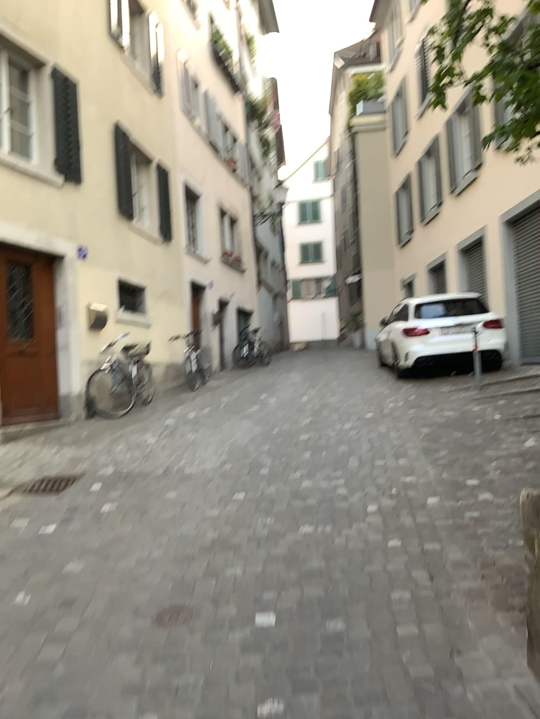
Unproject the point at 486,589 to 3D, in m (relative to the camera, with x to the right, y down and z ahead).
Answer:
(0.95, 1.02, 2.64)

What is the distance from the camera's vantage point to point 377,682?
2.08m

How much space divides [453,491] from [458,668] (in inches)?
75.8

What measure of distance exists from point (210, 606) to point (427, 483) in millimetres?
2008

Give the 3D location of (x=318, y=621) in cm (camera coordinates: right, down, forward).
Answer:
(20, 110, 252)

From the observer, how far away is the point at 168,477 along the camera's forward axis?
4.86 metres

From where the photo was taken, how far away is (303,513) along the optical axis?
12.5 ft

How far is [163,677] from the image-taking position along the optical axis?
2.23 meters

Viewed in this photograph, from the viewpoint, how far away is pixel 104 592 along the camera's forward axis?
9.70ft

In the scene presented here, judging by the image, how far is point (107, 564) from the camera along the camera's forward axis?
3277 mm

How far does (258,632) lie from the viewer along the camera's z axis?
247 centimetres

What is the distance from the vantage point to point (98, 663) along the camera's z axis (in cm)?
236

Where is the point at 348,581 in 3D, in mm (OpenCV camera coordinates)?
(367, 1059, 2840)

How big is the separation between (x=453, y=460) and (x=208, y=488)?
188cm

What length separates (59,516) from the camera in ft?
13.4

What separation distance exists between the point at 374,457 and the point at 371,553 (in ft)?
6.09
